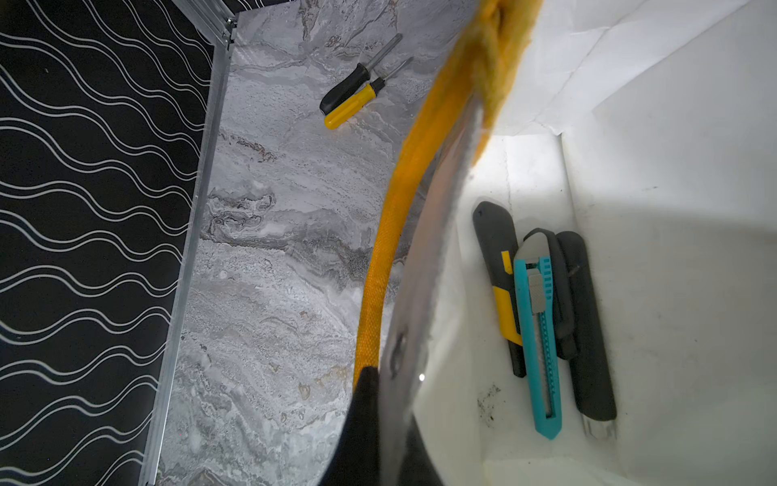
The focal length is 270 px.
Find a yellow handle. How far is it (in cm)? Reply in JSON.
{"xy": [352, 105], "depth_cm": 35.0}
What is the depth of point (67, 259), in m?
0.289
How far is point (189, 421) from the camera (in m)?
0.321
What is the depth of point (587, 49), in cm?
15.6
